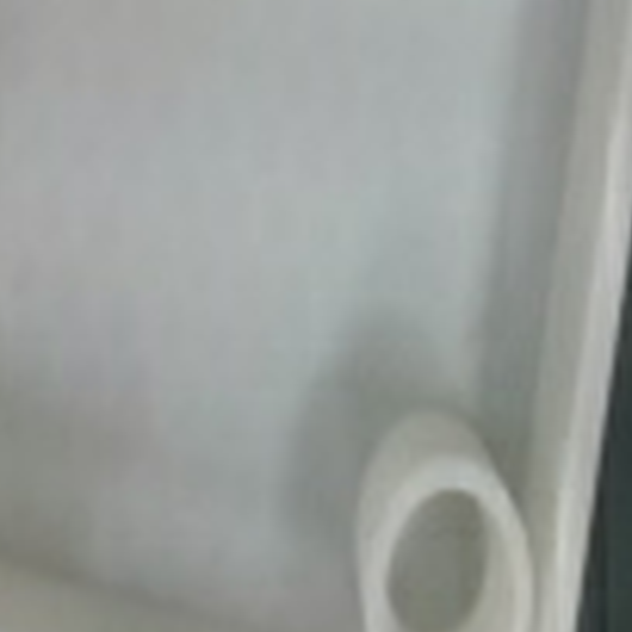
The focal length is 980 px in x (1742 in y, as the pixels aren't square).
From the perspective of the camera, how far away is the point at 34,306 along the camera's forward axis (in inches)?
8.03

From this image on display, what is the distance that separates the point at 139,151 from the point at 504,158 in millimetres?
77

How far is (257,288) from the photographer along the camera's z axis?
20.6cm

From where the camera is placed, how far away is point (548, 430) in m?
0.20

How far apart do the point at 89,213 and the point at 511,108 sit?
0.09 metres

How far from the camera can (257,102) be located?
203 mm

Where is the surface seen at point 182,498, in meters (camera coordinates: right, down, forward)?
(-0.028, 0.022, 0.210)

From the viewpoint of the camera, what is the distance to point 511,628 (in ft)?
0.62

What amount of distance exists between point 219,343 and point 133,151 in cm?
2.9

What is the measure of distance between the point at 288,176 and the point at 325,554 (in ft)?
0.15

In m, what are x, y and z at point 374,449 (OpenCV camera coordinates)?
(0.013, 0.016, 0.211)

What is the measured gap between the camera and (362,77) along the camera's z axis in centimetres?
20.3

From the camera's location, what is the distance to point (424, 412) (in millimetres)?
210

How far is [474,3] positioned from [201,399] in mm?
74

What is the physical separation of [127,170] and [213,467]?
1.55 inches

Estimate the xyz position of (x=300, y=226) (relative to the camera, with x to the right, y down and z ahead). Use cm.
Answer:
(-0.3, -1.1, 20.6)

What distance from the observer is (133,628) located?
201 millimetres

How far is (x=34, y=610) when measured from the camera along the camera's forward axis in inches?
7.71

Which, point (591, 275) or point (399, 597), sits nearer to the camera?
point (591, 275)
